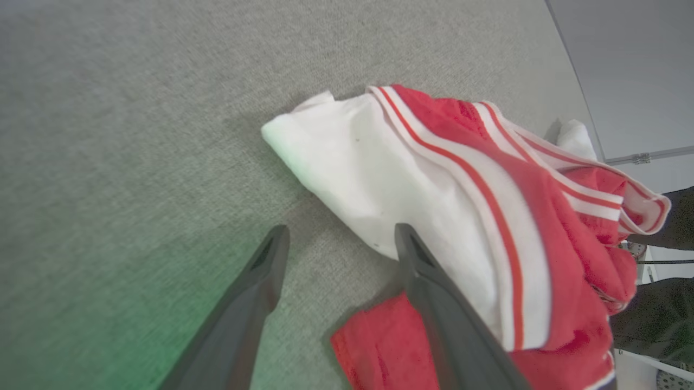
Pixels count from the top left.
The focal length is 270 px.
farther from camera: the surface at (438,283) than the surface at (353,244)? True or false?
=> false
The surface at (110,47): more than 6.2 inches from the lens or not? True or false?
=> false
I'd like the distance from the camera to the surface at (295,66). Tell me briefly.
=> Around 5.8 inches.
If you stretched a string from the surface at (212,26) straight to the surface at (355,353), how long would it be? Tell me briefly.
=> Roughly 6.7 inches.
